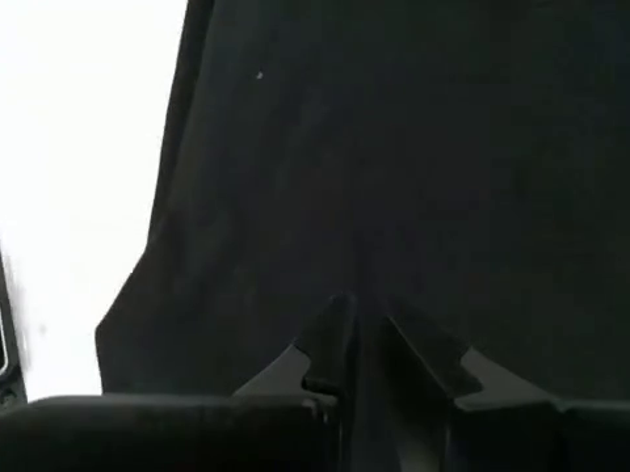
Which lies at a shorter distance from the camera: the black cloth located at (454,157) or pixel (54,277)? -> The black cloth located at (454,157) is closer.
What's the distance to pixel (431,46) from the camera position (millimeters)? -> It's 163 millimeters away.
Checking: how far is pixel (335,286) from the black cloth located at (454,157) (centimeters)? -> About 6.6 centimeters apart.
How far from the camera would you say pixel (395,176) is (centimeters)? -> Approximately 16.2 centimeters.
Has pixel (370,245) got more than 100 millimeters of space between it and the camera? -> yes
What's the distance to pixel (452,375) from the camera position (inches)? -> It's about 2.5 inches away.
